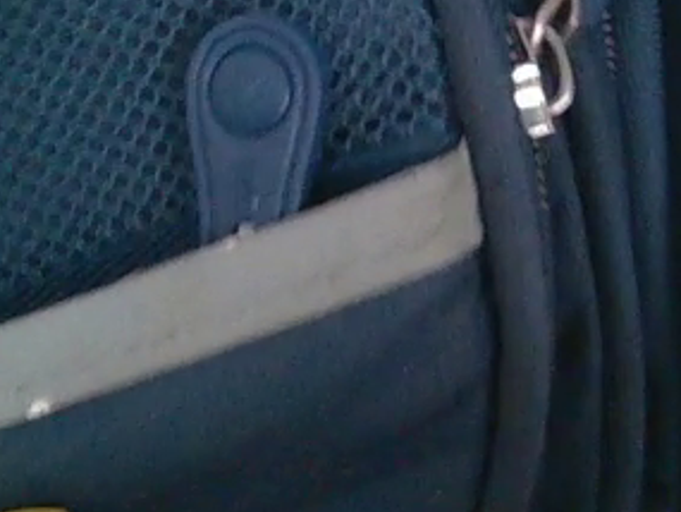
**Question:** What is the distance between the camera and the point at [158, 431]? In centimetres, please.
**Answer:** approx. 9.5 centimetres

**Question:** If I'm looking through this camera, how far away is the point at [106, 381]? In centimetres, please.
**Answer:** approx. 9.4 centimetres

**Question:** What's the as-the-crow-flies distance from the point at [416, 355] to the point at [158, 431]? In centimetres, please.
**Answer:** approx. 2.7 centimetres

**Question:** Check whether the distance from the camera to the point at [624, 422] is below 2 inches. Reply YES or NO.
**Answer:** NO

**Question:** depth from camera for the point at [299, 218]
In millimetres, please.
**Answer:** approx. 93 millimetres

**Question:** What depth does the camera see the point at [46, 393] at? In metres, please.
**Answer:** approx. 0.094 metres

